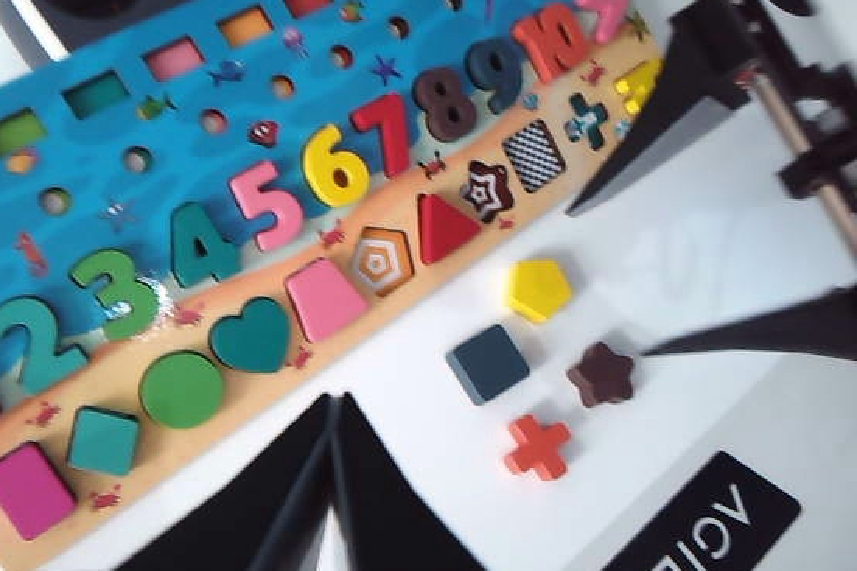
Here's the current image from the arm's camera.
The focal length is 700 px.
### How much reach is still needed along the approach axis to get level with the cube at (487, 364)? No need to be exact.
20 cm forward.

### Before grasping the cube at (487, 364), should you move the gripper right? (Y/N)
Y

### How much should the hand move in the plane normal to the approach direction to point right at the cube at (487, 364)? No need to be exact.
6 cm right / 11 cm down.

